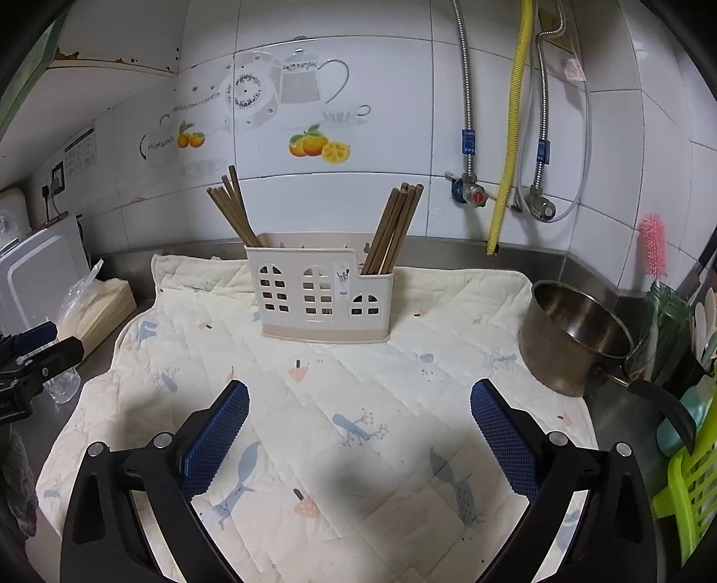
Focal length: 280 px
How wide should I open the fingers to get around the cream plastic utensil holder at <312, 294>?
I'd say 18.6cm.
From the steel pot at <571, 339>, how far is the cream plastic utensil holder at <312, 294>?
~32.7cm
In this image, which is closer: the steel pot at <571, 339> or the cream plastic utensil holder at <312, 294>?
Looks like the steel pot.
